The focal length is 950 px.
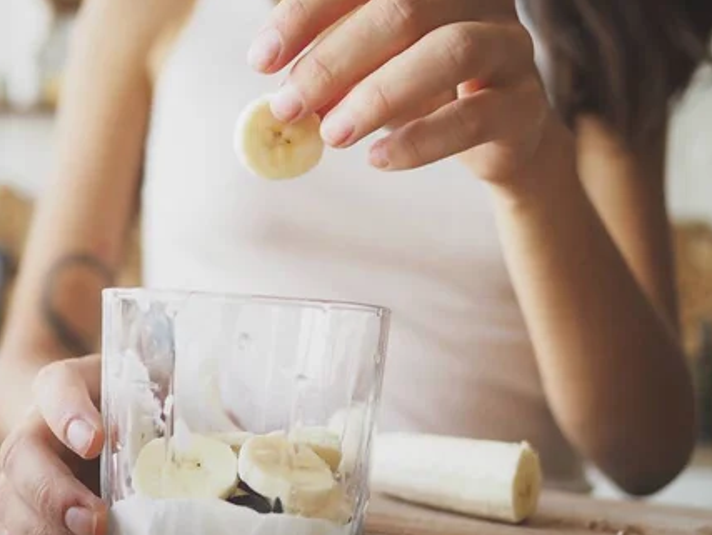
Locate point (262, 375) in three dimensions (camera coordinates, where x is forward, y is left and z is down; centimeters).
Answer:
(35, 3, 4)

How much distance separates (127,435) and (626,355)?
19.4 inches

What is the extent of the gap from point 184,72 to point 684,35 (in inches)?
20.4

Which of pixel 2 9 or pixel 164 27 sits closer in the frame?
pixel 164 27

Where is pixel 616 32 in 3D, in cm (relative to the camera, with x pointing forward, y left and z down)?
(95, -25, -23)

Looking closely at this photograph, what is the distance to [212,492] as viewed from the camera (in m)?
0.35

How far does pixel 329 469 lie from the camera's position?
1.19 ft

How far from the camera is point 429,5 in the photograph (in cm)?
44

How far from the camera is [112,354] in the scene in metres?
0.38

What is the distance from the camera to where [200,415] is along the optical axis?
353 mm

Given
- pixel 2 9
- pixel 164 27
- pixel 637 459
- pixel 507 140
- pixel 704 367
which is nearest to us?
pixel 507 140

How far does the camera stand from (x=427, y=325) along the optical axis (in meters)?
0.92

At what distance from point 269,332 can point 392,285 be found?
58 cm

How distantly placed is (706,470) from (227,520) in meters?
1.56

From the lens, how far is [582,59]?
0.96m

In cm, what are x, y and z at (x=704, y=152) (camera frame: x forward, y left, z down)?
(222, -79, -26)

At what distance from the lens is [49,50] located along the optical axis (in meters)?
2.47

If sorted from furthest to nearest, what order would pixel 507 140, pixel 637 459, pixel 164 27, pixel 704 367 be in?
pixel 704 367 → pixel 164 27 → pixel 637 459 → pixel 507 140

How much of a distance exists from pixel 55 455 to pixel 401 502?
23 centimetres

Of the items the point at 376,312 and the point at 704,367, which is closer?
the point at 376,312

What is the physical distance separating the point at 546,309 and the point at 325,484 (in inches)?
14.3

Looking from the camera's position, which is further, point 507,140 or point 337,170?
point 337,170

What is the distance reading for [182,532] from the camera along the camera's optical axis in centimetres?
35
